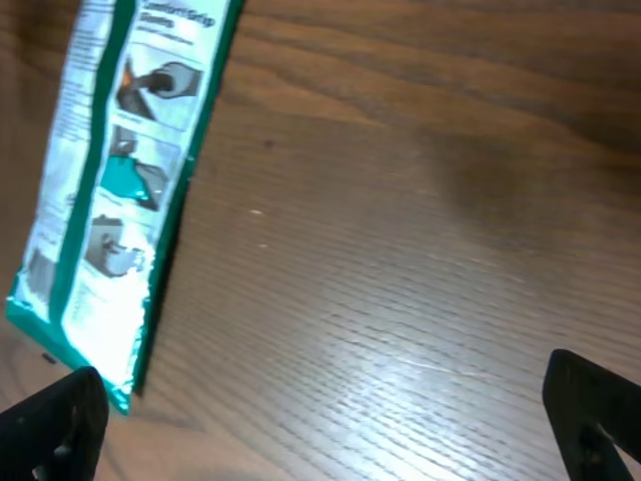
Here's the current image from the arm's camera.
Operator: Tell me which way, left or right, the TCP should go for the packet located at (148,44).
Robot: left
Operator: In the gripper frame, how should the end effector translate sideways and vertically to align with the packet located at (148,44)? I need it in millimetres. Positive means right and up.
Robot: [-94, 70]
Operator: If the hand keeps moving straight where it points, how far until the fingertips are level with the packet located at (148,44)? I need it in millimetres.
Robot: 191
